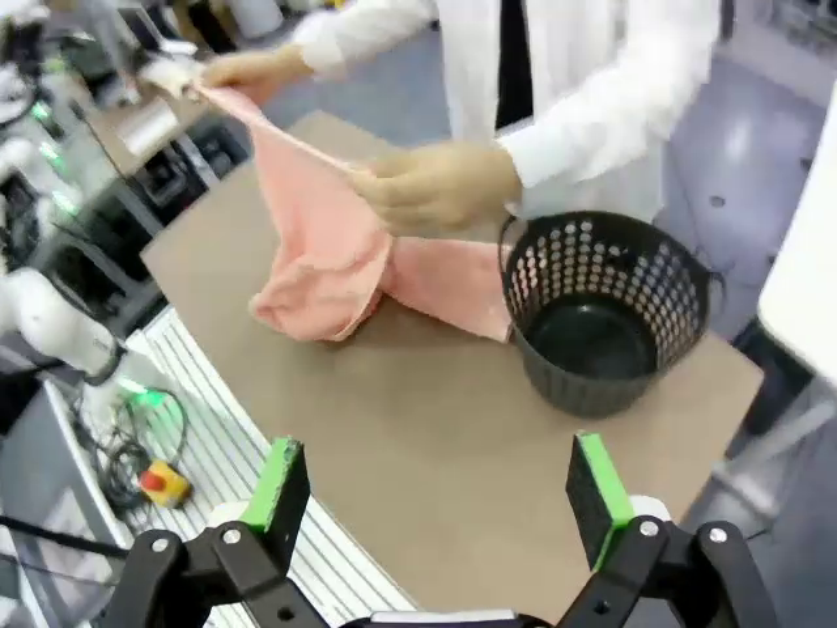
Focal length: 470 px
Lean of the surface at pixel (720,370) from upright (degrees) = 90
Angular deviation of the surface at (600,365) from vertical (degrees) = 90
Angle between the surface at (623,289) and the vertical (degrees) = 7
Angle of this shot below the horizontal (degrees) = 57
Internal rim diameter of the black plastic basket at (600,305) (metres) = 0.231
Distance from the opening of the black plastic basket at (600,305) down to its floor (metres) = 0.192
